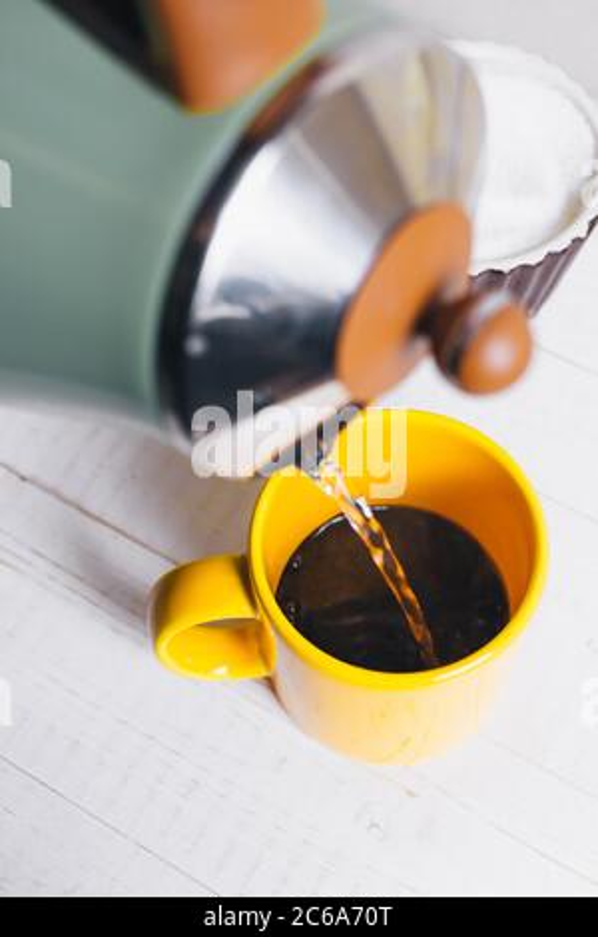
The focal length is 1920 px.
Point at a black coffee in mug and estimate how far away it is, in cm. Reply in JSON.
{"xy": [369, 605], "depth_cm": 61.6}
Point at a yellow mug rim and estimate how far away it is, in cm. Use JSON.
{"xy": [429, 674], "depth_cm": 54.2}
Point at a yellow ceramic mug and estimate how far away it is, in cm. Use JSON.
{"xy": [321, 684], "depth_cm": 56.1}
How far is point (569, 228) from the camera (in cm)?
66.2
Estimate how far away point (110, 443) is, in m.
0.687
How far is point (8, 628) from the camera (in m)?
0.660
